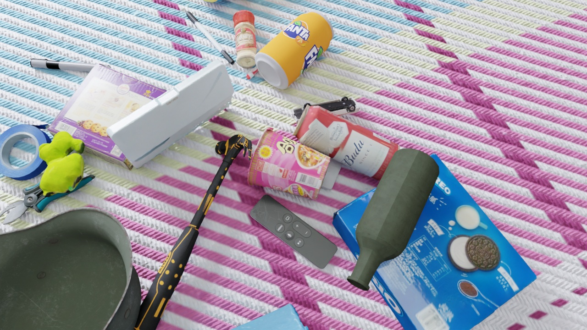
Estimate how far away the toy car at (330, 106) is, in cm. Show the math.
Edges: (294, 114), (356, 103)
Physical size ≈ 11.1 cm
Size in pixels = √((356 - 294)² + (114 - 103)²) = 63 px
Focal length ≈ 420 px
Distance = focal length × physical size / size in pixels = 420 × 11.1 / 63 = 74.0 cm
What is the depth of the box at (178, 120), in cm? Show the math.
Edges: (120, 149), (229, 77)
Physical size ≈ 20.6 cm
Size in pixels = √((229 - 120)² + (149 - 77)²) = 131 px
Distance = focal length × physical size / size in pixels = 420 × 20.6 / 131 = 66.0 cm
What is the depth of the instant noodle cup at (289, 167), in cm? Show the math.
Edges: (253, 153), (325, 177)
Physical size ≈ 11.8 cm
Size in pixels = √((325 - 253)² + (177 - 153)²) = 76 px
Distance = focal length × physical size / size in pixels = 420 × 11.8 / 76 = 65.2 cm
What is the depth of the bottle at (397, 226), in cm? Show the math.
Edges: (423, 152), (356, 287)
Physical size ≈ 21.0 cm
Size in pixels = √((423 - 356)² + (287 - 152)²) = 151 px
Distance = focal length × physical size / size in pixels = 420 × 21.0 / 151 = 58.4 cm
